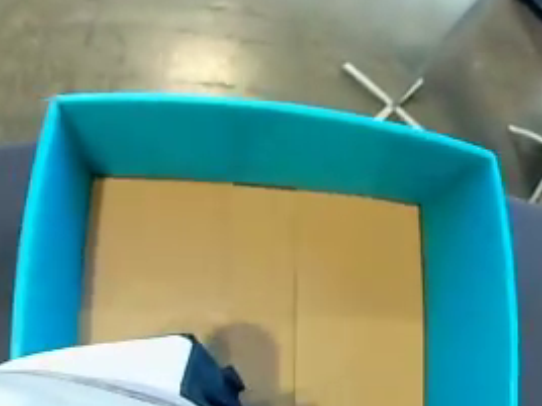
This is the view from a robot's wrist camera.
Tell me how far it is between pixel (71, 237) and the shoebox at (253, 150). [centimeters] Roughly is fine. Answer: 17 cm
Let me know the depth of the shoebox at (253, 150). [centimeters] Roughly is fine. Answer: 37 cm
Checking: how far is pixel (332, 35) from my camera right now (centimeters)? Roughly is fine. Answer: 166 cm
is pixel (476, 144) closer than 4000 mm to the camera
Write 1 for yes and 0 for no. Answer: 1
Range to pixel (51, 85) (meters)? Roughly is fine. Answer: 1.32 m
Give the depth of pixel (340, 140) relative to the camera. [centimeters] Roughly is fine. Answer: 36 cm
